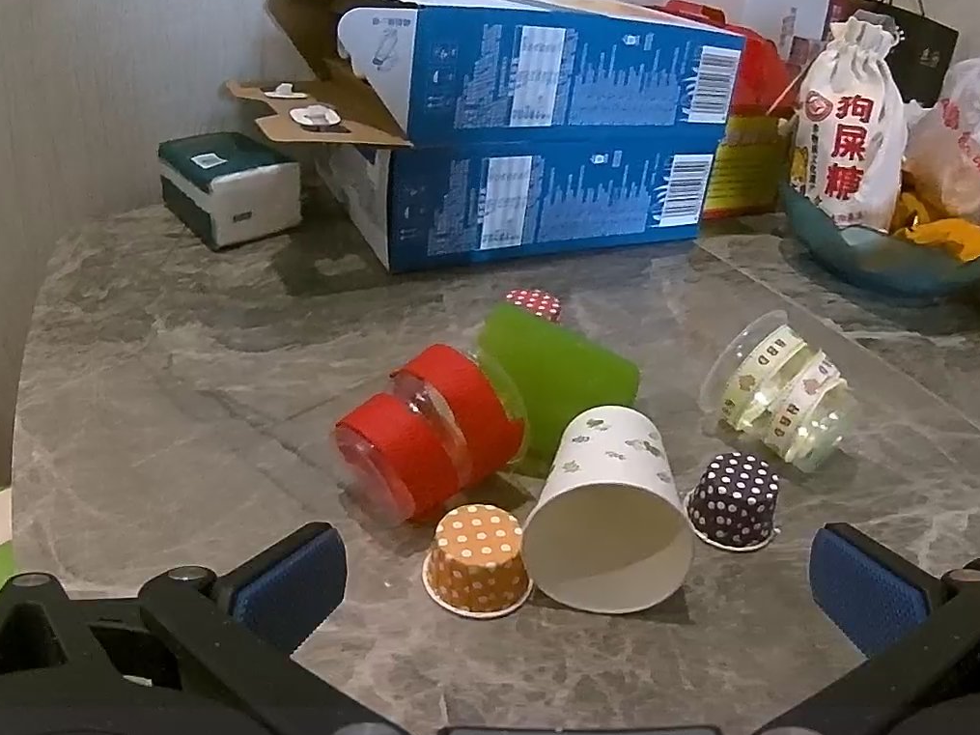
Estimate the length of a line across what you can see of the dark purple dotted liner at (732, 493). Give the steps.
Physical size ≈ 5.1 cm
Edges: (728, 551), (736, 451)
Size in pixels = √((736 - 728)² + (551 - 451)²) = 100 px
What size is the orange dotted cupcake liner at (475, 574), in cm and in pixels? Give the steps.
Physical size ≈ 5.0 cm
Edges: (463, 504), (483, 618)
Size in pixels = √((483 - 463)² + (618 - 504)²) = 116 px
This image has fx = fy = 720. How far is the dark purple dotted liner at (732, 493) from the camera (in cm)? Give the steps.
Distance = focal length × physical size / size in pixels = 720 × 5.1 / 100 = 36.7 cm
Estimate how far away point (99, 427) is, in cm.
34.3
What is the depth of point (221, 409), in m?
0.375
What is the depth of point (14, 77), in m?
0.459
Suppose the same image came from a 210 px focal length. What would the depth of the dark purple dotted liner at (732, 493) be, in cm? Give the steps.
Distance = focal length × physical size / size in pixels = 210 × 5.1 / 100 = 10.7 cm
